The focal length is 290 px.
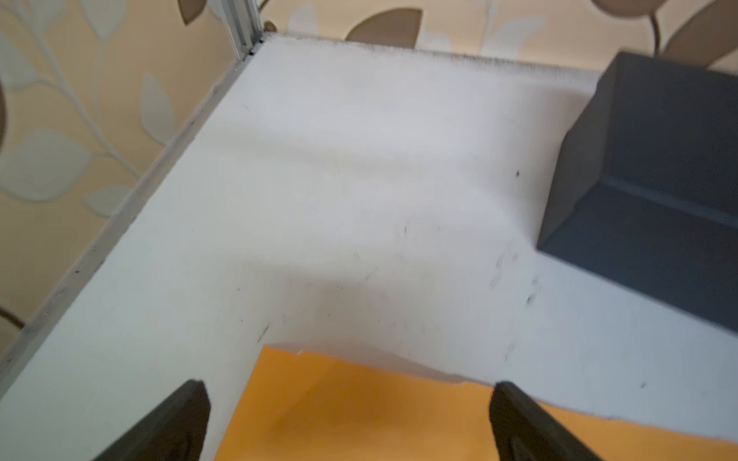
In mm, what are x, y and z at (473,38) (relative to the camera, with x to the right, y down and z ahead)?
(130, -226, 373)

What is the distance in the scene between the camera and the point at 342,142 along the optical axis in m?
0.286

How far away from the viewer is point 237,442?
0.534 ft

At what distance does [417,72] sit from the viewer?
0.348m

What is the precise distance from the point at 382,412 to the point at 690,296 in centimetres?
20.1

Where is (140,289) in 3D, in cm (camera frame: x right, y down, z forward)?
(-18.0, 4.4, 21.4)

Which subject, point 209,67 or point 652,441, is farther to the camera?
point 209,67

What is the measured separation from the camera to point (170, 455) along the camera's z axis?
7.5 cm

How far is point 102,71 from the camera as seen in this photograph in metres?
0.219

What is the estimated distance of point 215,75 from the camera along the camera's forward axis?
1.052ft

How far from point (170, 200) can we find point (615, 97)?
35.2 centimetres

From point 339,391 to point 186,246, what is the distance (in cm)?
16.8

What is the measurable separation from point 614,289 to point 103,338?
36.6 cm

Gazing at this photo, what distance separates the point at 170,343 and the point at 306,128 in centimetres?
21.7

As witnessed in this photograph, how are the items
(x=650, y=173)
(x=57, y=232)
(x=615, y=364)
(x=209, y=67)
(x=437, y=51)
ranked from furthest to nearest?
(x=437, y=51) > (x=209, y=67) > (x=57, y=232) > (x=615, y=364) > (x=650, y=173)

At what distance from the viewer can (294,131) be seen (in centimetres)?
29.7

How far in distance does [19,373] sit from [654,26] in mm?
654

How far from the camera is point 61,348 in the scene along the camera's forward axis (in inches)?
7.56

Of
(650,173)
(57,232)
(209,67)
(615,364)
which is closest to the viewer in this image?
(650,173)

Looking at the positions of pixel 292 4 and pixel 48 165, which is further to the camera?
pixel 292 4

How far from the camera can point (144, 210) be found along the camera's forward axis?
0.255m

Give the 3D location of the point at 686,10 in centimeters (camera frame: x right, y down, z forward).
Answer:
(32.9, -21.5, 32.3)
